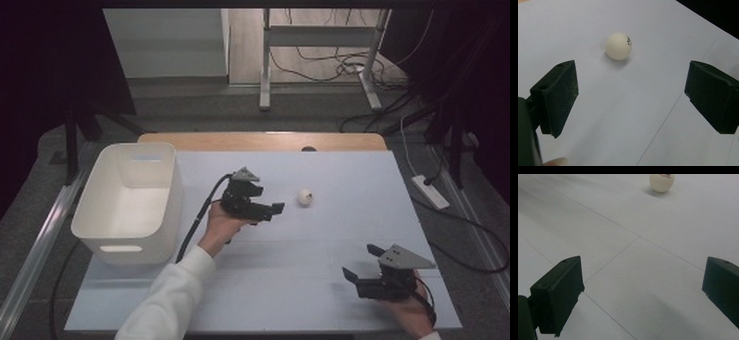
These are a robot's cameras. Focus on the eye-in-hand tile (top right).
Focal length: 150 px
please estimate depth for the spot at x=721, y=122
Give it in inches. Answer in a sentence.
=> The distance between the lens and the spot at x=721, y=122 is 3.2 inches.
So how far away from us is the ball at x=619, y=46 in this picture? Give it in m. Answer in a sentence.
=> From where the picture was taken, the ball at x=619, y=46 is about 0.207 metres away.
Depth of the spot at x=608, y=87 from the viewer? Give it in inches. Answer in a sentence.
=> The spot at x=608, y=87 sits 8.0 inches from the camera.
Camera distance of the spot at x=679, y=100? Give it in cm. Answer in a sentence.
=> Looking through the camera, the spot at x=679, y=100 is about 22.8 centimetres away.
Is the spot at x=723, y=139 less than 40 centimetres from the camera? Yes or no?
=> Yes.
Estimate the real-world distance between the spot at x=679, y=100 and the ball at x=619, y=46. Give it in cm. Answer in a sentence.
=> The distance of the spot at x=679, y=100 from the ball at x=619, y=46 is about 12.0 centimetres.
